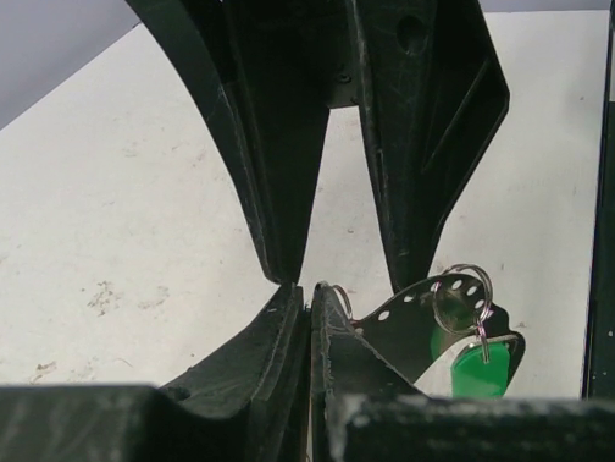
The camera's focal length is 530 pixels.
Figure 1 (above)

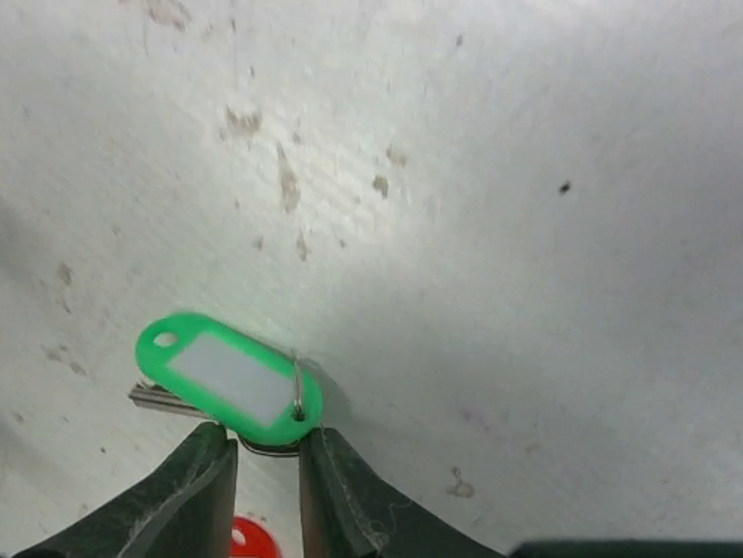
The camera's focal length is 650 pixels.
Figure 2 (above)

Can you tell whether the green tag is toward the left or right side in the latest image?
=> Left.
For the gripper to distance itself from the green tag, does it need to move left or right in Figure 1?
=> Left.
